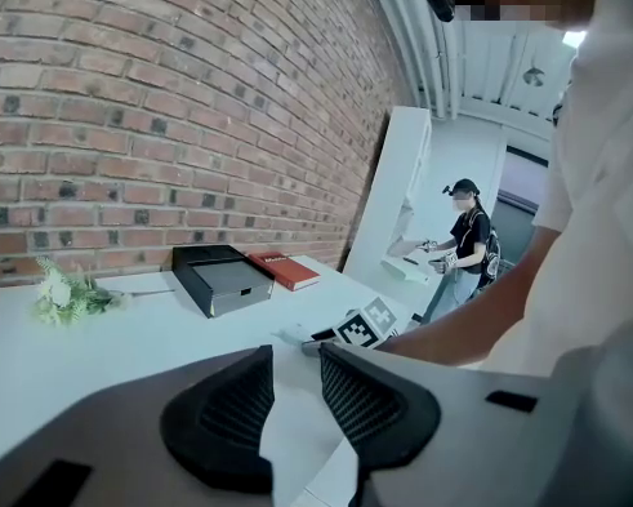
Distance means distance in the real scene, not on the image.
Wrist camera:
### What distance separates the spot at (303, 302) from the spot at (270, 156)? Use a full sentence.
The spot at (303, 302) and the spot at (270, 156) sit about 1.7 ft from each other.

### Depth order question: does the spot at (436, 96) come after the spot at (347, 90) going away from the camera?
Yes

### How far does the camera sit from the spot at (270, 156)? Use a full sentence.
From the lens, the spot at (270, 156) is about 2.1 ft away.

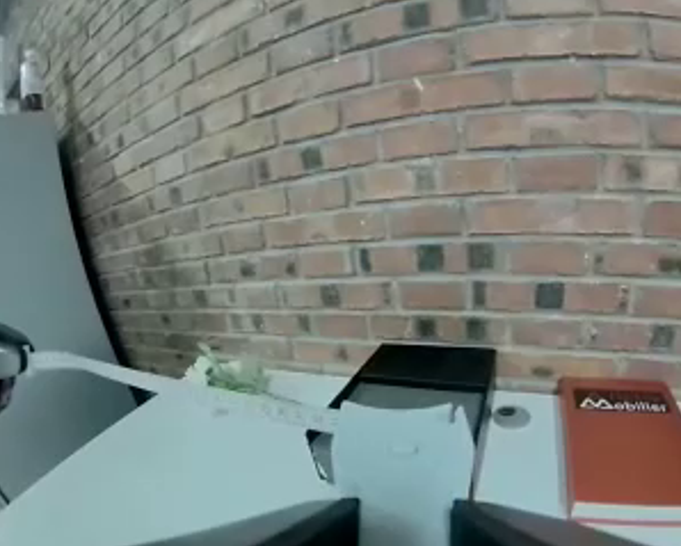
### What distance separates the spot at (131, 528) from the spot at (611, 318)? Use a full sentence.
The spot at (131, 528) and the spot at (611, 318) sit about 2.4 ft from each other.

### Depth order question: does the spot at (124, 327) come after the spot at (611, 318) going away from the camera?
Yes

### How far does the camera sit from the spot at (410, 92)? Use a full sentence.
From the lens, the spot at (410, 92) is about 1.6 ft away.

